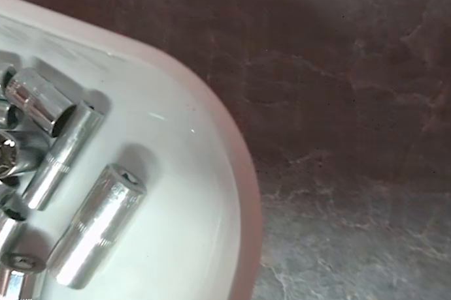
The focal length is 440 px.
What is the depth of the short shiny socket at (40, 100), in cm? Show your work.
True span ≈ 3.0 cm
Edges: (12, 77), (65, 122)
Span in pixels = √((65 − 12)² + (122 − 77)²) = 70 px
Depth = focal length × true span / span in pixels = 440 × 3.0 / 70 = 18.9 cm
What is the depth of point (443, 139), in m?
0.167
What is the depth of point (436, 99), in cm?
16.8
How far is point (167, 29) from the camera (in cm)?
19.1
